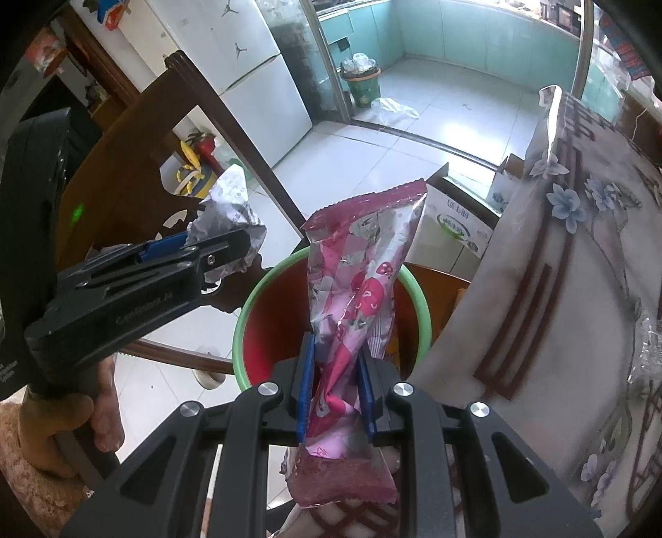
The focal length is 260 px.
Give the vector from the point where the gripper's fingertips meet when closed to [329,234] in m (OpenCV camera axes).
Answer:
(-0.003, -0.060, 0.006)

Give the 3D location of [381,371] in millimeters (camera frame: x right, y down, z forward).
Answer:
(19, 35, 90)

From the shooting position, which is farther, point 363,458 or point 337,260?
point 337,260

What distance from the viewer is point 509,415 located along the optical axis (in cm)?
13.7

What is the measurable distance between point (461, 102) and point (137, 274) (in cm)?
198.3

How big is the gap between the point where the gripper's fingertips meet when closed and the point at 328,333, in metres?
0.023

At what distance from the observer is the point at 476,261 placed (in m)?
0.898

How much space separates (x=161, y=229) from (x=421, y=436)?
37.8 centimetres

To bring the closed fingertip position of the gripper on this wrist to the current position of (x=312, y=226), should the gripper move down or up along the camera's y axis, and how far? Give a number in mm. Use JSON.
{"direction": "up", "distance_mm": 66}

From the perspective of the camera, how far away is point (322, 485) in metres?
0.081

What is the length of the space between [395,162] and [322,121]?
699 millimetres

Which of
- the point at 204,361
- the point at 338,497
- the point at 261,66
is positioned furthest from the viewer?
the point at 261,66

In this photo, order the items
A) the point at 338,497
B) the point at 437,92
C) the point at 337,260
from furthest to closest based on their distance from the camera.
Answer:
the point at 437,92, the point at 337,260, the point at 338,497

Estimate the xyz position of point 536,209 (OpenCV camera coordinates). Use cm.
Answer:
(20.8, -7.0, 18.8)

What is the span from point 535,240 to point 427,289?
30.3 cm

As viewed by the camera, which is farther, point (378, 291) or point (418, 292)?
point (418, 292)

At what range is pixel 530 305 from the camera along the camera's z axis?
16.3 centimetres

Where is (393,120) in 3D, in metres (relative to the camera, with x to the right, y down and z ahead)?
(0.383, -0.986, 1.332)

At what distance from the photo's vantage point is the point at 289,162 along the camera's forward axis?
1427 mm

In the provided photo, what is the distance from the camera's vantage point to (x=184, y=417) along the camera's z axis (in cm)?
5.8

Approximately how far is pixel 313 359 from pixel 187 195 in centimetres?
171.5

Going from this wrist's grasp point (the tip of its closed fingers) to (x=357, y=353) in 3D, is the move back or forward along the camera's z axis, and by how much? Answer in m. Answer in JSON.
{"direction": "back", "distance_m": 0.030}

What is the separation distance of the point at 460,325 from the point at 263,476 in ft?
0.625

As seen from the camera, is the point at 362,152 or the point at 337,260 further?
the point at 362,152

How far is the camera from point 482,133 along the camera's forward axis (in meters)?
1.143

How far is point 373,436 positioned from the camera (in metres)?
0.063

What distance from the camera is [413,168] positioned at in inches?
45.75
